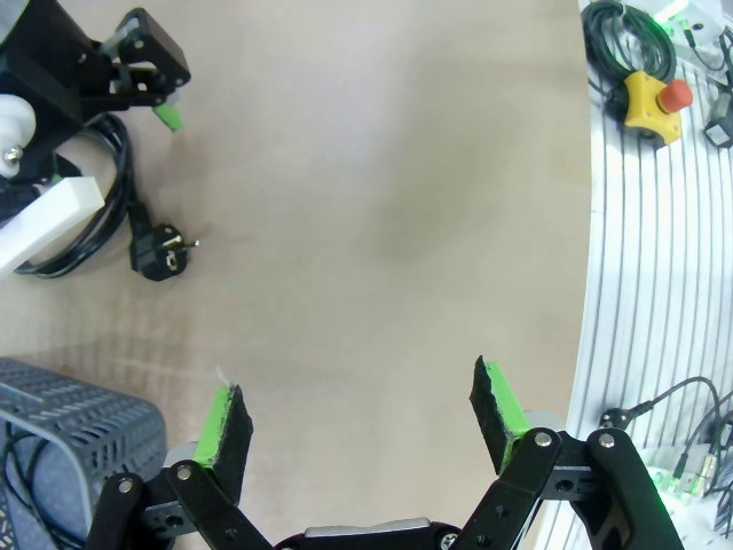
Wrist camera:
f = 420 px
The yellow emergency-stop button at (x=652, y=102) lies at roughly 16 inches from the camera.
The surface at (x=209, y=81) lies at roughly 11 inches from the camera.
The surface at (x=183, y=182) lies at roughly 11 inches from the camera.
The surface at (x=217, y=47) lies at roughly 12 inches from the camera.
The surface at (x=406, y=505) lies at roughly 11 inches from the camera.
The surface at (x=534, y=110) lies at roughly 12 inches from the camera.
